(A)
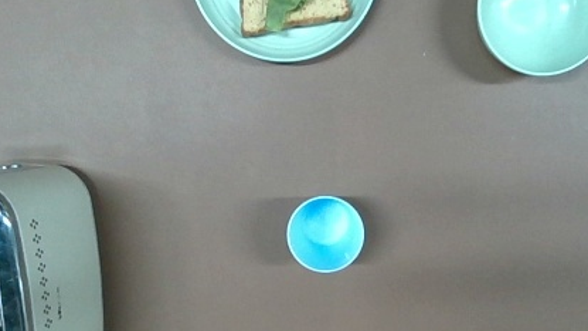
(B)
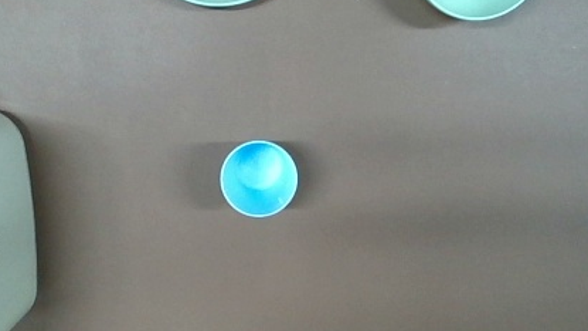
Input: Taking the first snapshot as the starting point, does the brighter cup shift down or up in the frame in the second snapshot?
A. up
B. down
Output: A.
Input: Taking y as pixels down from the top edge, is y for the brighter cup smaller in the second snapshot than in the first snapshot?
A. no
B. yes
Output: B.
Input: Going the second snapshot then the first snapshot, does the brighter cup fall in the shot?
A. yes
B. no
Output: A.
